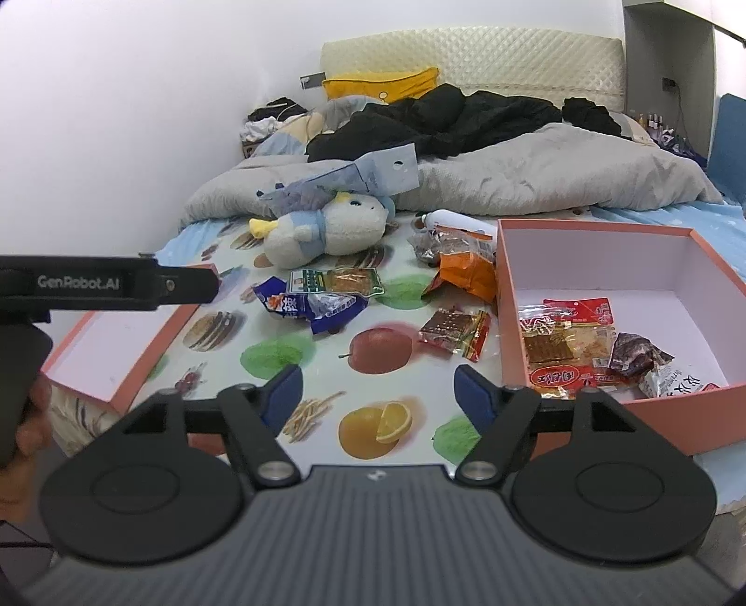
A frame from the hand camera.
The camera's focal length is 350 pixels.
Depth to the red snack packet at column 455, row 332, please. Reply in plain English.
It's 43.6 cm away.
Find the true width of the red snack packet at column 455, row 332. Reply in plain English.
Best guess: 8.0 cm.
